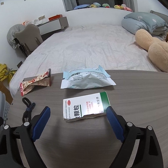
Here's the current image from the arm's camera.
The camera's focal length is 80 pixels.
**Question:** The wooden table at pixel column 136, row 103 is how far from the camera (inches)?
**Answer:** 5.5in.

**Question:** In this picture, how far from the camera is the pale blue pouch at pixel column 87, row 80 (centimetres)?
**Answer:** 16.3cm.

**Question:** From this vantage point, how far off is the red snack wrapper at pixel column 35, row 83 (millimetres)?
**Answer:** 185mm.

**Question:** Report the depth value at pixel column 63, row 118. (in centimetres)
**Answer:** 14.4cm.

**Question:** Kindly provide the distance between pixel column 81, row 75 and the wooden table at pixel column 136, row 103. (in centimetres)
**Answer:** 13.1cm.

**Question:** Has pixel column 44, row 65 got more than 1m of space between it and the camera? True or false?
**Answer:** False.

